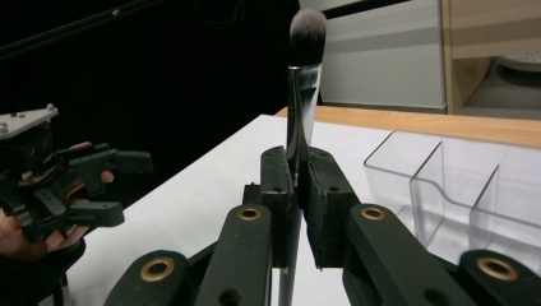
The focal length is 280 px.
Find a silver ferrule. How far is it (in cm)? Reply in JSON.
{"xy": [305, 75], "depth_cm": 8.1}
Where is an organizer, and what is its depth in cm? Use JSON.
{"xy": [457, 185], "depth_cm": 25.3}
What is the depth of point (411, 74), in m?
1.437
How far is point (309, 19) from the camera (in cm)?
7.5
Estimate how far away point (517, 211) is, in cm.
22.0
